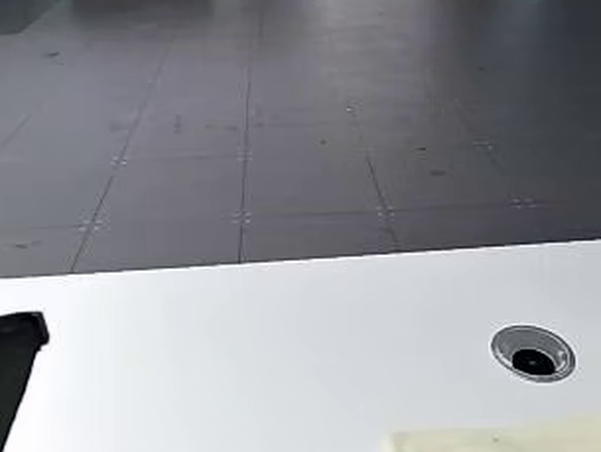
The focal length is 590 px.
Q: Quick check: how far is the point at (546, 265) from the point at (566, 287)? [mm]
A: Roughly 33 mm in a straight line.
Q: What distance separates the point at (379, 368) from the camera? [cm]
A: Approximately 42.7 cm.
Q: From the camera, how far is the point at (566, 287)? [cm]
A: I'd say 49.6 cm.
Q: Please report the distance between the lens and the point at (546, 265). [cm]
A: About 52.3 cm.
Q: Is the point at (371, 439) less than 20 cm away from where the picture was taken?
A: no
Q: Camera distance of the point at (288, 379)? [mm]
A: 423 mm from the camera.
